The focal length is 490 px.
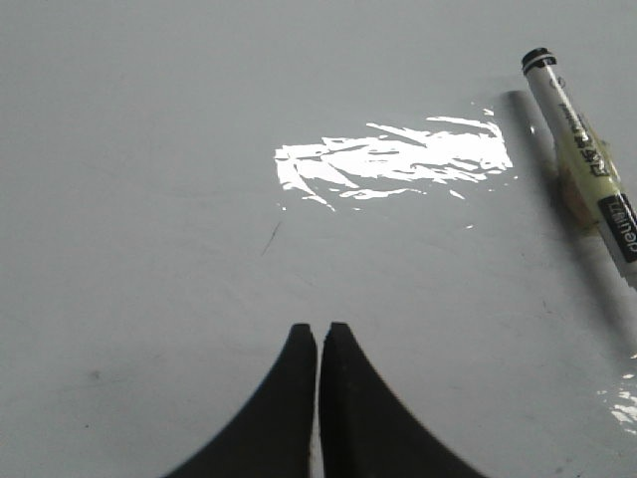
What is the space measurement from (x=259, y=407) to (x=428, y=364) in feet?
0.43

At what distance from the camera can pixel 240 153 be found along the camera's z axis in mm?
226

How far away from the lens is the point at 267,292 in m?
0.20

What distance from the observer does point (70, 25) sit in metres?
0.24

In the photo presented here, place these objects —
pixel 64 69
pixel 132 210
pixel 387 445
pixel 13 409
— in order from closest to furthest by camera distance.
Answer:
pixel 387 445 < pixel 13 409 < pixel 132 210 < pixel 64 69

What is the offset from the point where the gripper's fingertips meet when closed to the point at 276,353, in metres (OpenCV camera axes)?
(-0.016, 0.019, 0.074)

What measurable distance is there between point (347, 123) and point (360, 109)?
11 mm

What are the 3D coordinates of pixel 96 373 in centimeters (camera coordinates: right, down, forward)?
(-8.3, 5.7, 18.3)

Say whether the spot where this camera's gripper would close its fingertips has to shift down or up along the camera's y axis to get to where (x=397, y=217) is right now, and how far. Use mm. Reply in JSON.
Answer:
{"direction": "up", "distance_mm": 34}

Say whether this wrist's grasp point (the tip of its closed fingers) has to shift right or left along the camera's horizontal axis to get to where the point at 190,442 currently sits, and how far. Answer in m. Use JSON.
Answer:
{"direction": "left", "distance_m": 0.045}

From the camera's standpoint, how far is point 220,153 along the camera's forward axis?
8.85 inches

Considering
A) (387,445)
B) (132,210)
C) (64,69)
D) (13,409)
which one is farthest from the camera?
(64,69)

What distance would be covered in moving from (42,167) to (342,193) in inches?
5.14

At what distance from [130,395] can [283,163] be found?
114 mm

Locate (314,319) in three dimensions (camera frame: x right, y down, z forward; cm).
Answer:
(-0.2, 4.0, 19.8)

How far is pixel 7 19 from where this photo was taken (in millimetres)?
242

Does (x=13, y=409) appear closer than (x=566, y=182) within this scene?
Yes

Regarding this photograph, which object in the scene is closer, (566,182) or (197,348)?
(197,348)

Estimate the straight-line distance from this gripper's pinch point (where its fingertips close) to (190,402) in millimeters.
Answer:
86

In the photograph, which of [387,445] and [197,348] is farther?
[197,348]

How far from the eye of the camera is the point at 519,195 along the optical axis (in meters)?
0.23

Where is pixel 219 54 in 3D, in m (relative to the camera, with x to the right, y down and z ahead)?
(-0.050, -0.083, 0.247)

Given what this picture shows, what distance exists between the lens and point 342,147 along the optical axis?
9.21 inches

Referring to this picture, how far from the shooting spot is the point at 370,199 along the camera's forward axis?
224 millimetres

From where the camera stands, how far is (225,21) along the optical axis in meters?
0.26

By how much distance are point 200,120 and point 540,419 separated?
0.19 m

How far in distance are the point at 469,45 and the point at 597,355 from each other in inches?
6.42
